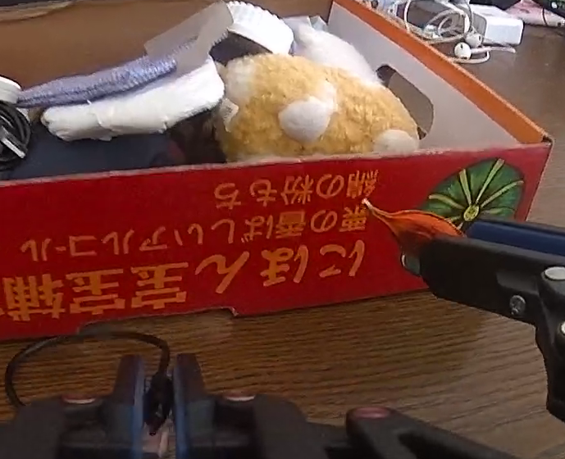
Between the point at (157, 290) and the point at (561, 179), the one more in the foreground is the point at (157, 290).
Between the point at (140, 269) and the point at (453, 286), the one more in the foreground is the point at (453, 286).
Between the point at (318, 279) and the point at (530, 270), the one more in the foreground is the point at (530, 270).
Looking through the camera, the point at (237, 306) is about 0.230 m away.
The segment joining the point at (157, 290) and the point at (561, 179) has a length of 0.285 m.
